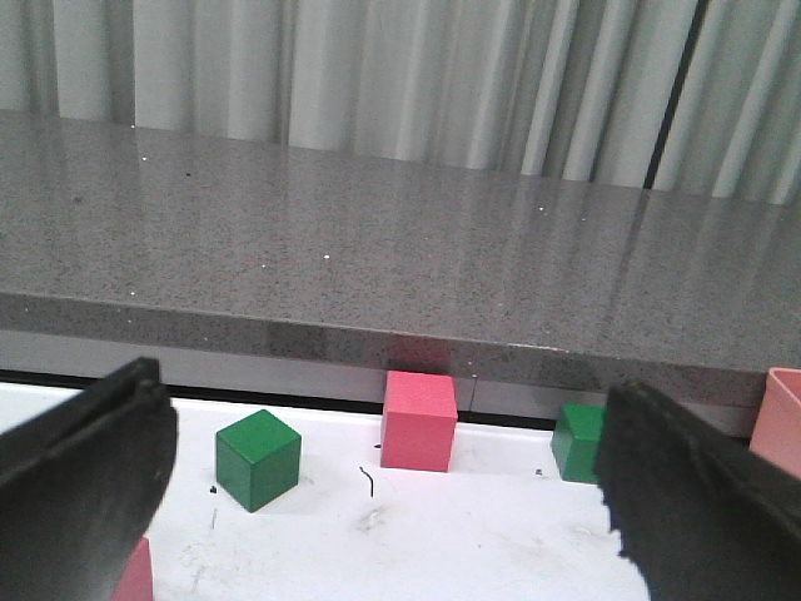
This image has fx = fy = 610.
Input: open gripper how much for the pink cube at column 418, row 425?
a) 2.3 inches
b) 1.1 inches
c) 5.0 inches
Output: a
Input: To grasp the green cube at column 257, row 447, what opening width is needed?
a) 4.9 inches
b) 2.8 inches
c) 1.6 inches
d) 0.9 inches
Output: b
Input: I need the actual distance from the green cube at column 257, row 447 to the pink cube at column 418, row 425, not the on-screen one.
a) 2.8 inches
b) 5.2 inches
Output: b
